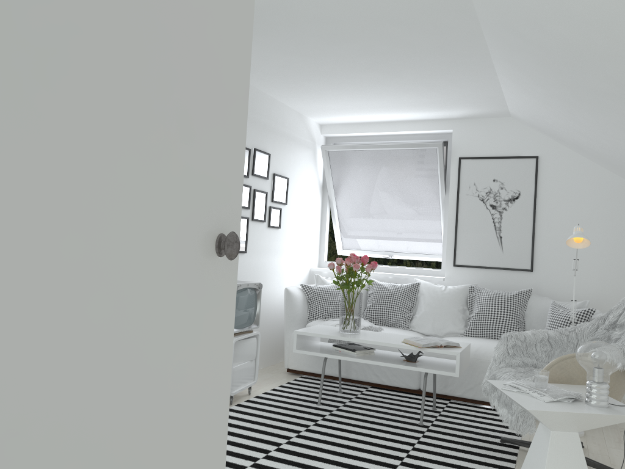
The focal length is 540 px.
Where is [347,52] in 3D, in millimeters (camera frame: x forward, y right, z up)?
(3725, 241, 1249)

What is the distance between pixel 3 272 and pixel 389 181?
535cm

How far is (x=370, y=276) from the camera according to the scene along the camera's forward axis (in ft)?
18.5

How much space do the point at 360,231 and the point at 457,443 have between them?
3.14 m

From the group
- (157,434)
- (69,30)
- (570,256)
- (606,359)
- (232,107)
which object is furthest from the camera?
(570,256)

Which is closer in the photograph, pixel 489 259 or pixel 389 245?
pixel 489 259

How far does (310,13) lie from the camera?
124 inches

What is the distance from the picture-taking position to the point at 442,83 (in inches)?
168

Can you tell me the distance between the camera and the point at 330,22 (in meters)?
3.24

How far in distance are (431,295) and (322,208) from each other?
5.65 ft

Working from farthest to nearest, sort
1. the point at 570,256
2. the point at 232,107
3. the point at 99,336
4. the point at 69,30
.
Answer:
the point at 570,256 > the point at 232,107 > the point at 99,336 > the point at 69,30

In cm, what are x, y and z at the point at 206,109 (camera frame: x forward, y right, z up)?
(73, -14, 17)

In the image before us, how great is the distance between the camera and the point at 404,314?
192 inches

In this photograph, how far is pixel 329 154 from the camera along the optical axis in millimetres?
5831

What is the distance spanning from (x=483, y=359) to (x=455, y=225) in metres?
1.59

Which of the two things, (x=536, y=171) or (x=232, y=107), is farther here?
(x=536, y=171)

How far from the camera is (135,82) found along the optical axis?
0.63 m

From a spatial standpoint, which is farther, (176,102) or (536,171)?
(536,171)

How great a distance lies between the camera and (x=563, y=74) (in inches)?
122

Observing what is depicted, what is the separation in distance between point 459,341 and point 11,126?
424 centimetres

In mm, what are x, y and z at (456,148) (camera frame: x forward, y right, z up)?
(5340, 1418, 852)

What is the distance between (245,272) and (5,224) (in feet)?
13.7

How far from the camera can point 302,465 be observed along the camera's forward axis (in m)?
2.82
